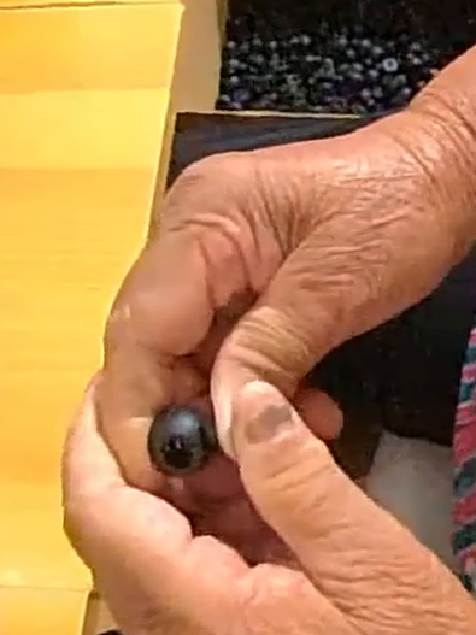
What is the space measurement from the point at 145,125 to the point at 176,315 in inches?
9.01

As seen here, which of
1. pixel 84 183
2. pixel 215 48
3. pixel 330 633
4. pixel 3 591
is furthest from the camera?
pixel 215 48

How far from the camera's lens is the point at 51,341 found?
413 mm

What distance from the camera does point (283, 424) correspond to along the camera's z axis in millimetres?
226

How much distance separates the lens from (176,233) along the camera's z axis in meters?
0.24

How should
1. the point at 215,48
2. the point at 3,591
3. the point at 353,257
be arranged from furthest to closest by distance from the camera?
the point at 215,48 → the point at 3,591 → the point at 353,257

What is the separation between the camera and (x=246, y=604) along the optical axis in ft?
0.71

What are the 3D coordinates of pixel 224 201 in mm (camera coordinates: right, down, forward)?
(-3, -31, 237)

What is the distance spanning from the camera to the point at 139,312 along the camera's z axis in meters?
0.24

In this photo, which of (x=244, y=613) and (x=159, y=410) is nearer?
(x=244, y=613)

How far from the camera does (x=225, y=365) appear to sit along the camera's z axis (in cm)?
24.0

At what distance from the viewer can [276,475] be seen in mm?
223

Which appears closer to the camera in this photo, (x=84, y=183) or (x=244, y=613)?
(x=244, y=613)

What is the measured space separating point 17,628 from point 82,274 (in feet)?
0.50

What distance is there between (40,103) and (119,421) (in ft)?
0.88

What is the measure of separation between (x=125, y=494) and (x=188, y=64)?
691mm

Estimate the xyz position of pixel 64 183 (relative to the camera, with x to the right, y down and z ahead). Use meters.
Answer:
(-0.084, -0.066, 0.443)

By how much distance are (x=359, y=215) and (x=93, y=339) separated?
19.9cm

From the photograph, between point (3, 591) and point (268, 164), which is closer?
point (268, 164)

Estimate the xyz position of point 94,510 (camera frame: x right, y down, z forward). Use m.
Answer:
(-0.036, 0.049, 0.233)

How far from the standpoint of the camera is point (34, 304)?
0.42m

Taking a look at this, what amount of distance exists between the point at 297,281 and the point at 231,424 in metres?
0.04

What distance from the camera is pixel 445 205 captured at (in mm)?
248
